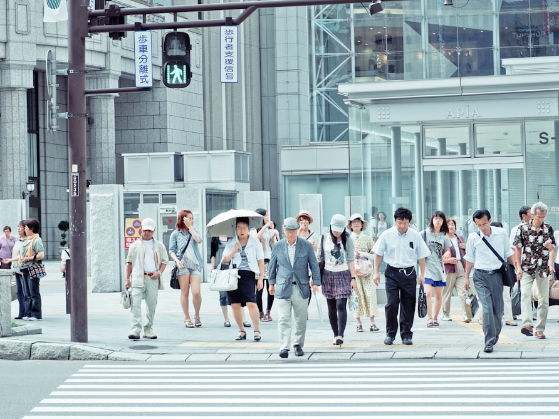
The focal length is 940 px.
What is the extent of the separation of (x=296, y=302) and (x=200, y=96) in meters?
37.5

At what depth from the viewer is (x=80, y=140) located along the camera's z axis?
40.6ft

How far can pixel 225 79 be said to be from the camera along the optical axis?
876 inches

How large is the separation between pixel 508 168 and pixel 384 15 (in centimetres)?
2214

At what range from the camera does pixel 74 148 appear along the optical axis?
1236 centimetres

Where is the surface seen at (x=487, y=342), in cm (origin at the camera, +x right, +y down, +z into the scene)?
(245, 156, 1101)

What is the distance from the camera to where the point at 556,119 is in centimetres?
1745

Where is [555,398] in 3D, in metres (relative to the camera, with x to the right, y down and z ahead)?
(2.45, 1.67, 8.28)

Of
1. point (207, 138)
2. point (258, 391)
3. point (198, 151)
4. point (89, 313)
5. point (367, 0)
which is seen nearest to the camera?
point (258, 391)

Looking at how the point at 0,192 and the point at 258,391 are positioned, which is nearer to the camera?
the point at 258,391

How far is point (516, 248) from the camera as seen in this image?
12203mm

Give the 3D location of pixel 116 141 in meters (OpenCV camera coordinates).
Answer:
(-8.18, -3.40, 47.08)

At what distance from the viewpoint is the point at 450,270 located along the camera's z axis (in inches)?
566

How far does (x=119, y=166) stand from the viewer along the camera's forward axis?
46740 millimetres

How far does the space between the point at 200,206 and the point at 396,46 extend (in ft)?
52.9

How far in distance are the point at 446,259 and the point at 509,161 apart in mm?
4232

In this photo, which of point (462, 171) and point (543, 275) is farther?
point (462, 171)

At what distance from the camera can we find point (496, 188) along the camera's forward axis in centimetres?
1802

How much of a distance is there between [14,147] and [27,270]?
89.1 feet

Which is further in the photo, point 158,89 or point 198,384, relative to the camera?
point 158,89

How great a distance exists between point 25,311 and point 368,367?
7.49 m

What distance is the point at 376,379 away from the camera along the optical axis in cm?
947

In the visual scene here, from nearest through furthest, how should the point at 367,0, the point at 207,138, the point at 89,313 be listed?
the point at 367,0 < the point at 89,313 < the point at 207,138
